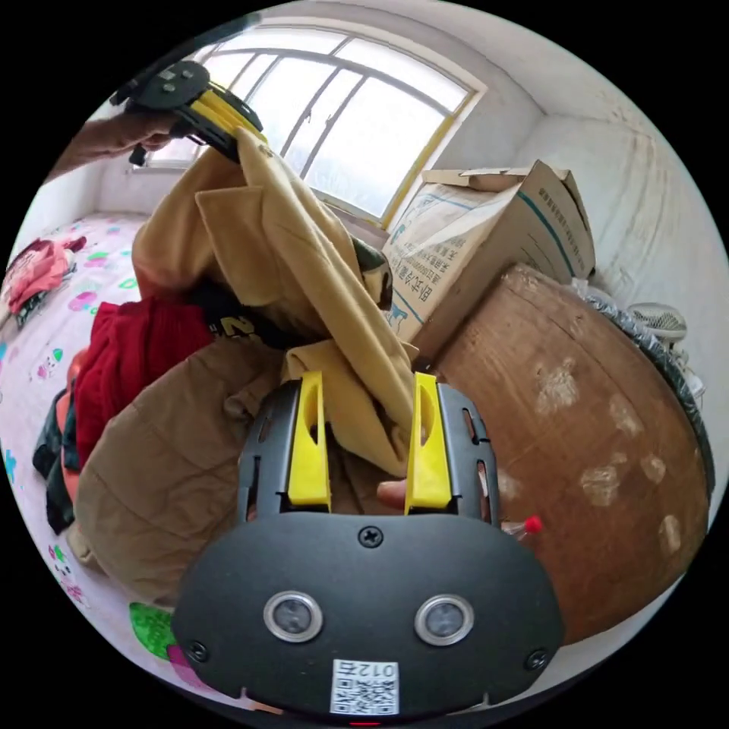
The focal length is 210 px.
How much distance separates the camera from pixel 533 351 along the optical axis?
20.98 inches

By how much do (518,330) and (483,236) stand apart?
0.39m

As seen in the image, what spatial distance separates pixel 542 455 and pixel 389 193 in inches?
88.57

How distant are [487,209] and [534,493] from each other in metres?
1.05

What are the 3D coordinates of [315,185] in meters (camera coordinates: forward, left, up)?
(1.435, 0.446, 1.644)

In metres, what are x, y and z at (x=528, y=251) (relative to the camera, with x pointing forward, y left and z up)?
(0.649, -0.683, 0.497)

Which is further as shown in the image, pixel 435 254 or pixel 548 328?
pixel 435 254

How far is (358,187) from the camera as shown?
4.988ft

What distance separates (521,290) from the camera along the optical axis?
612 mm

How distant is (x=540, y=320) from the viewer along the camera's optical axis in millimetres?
531

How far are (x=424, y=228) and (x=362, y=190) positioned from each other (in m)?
1.06

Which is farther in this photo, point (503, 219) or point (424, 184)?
point (424, 184)

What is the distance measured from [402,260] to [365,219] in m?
1.05

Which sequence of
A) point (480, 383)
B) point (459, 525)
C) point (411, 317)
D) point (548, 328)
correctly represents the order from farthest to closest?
point (411, 317)
point (480, 383)
point (548, 328)
point (459, 525)

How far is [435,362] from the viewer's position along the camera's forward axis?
905 millimetres

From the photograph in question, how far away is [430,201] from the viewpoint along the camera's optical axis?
1.11 meters

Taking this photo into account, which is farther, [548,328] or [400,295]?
[400,295]

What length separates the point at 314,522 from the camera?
4.8 centimetres

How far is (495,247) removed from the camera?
0.65m

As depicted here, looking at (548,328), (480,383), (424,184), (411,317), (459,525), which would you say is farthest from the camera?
(424,184)

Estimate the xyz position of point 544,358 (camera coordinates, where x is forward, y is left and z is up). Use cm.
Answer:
(49.7, -52.8, 3.8)

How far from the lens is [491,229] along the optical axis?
0.62 metres

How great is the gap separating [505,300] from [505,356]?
0.23m
